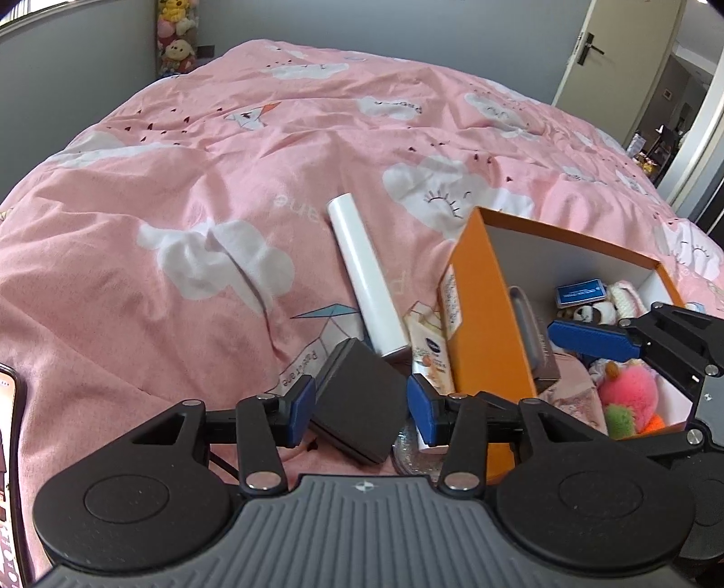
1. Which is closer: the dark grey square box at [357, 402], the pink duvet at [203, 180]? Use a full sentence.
Of the two, the dark grey square box at [357, 402] and the pink duvet at [203, 180], the one nearest the camera is the dark grey square box.
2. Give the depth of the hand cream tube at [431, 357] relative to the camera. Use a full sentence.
The estimated depth of the hand cream tube at [431, 357] from the camera is 28.2 cm.
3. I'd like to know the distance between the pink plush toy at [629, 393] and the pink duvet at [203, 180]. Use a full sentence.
Taking depth into account, the pink plush toy at [629, 393] and the pink duvet at [203, 180] are 50.6 cm apart.
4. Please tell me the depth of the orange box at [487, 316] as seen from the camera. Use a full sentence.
Along the camera's viewing axis, the orange box at [487, 316] is 24.1 cm out.
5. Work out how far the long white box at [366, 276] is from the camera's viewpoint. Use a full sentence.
Along the camera's viewing axis, the long white box at [366, 276] is 29.0 cm out.
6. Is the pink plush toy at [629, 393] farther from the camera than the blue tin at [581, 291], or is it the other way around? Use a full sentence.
Of the pink plush toy at [629, 393] and the blue tin at [581, 291], the one farther from the camera is the blue tin.
